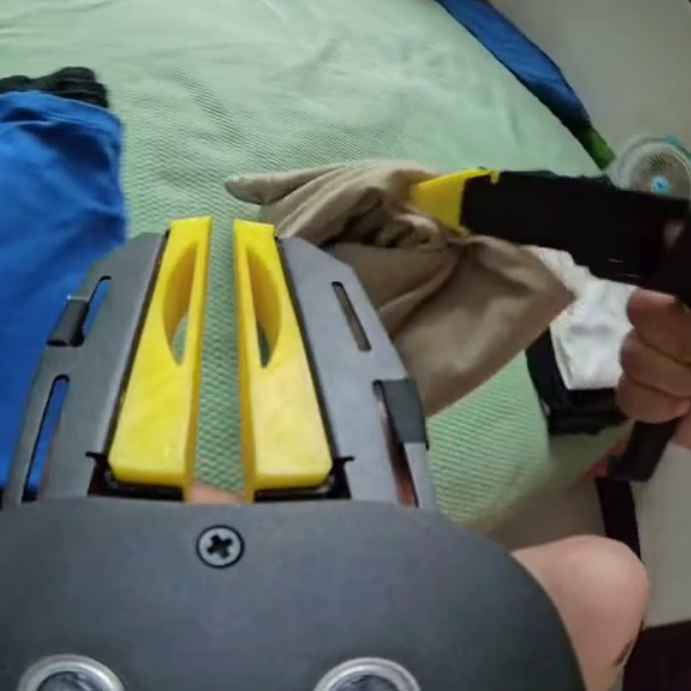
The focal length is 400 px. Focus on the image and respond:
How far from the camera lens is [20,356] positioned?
196 mm

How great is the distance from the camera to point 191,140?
36.3 centimetres

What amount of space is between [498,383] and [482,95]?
2.422ft

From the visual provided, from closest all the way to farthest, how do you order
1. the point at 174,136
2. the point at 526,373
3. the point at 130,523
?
the point at 130,523 < the point at 174,136 < the point at 526,373

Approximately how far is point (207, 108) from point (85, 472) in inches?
18.32

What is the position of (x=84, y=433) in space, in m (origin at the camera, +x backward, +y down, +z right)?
(-0.062, 0.019, -0.046)

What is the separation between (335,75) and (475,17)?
1.006 meters

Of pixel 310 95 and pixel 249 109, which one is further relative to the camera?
pixel 310 95

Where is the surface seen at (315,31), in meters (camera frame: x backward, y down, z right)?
(-0.612, -0.597, -0.020)

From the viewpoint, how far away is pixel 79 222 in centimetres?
23.1

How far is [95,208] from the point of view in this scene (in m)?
0.239

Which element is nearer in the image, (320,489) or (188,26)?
(320,489)

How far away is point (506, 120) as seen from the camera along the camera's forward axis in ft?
2.671

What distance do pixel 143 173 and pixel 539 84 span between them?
1241 mm

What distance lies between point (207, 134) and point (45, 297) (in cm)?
27.0

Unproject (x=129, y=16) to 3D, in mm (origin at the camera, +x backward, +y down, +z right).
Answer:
(-389, -492, -301)

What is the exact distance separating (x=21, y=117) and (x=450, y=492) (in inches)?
20.14

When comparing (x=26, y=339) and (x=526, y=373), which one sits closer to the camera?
(x=26, y=339)

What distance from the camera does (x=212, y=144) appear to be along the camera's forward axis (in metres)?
0.374

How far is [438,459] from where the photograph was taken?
0.391 metres

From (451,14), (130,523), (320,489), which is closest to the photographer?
(130,523)

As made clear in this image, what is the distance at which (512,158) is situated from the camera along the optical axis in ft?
2.370

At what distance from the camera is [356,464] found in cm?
7.4
